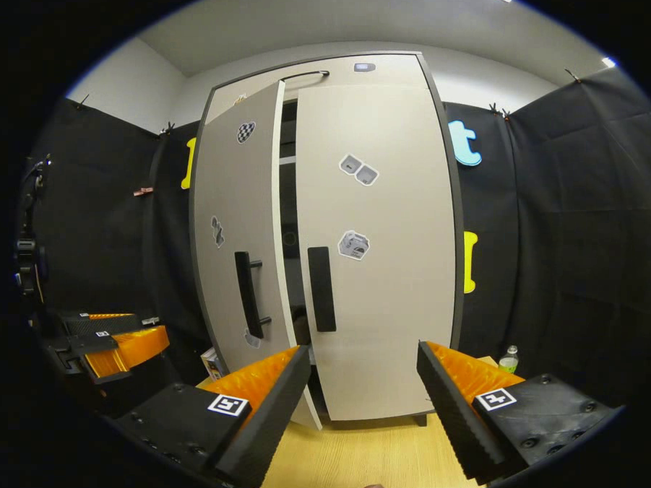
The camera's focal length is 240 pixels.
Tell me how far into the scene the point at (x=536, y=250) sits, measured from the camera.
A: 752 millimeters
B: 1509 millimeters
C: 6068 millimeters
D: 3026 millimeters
A
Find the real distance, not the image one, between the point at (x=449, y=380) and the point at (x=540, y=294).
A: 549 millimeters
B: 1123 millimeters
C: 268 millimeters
B
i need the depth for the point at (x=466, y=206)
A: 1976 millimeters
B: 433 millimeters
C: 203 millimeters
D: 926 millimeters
D
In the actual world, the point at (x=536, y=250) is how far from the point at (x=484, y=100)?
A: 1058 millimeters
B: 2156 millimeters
A
